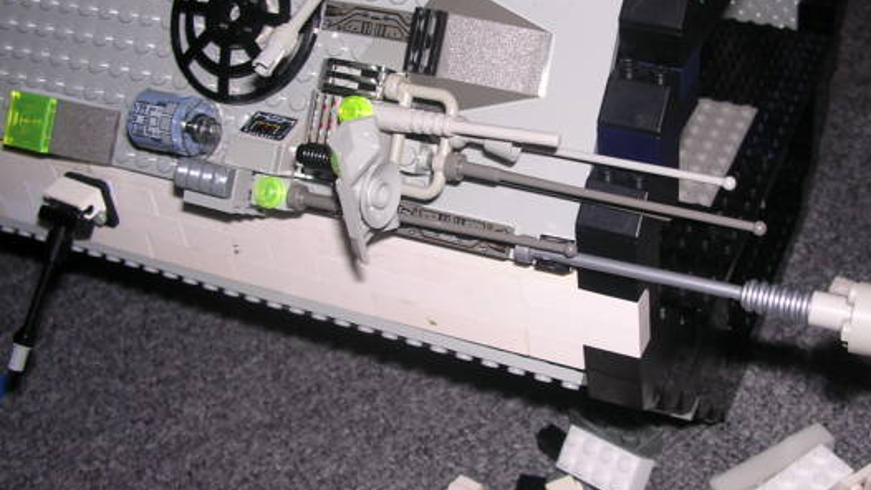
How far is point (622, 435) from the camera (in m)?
0.439
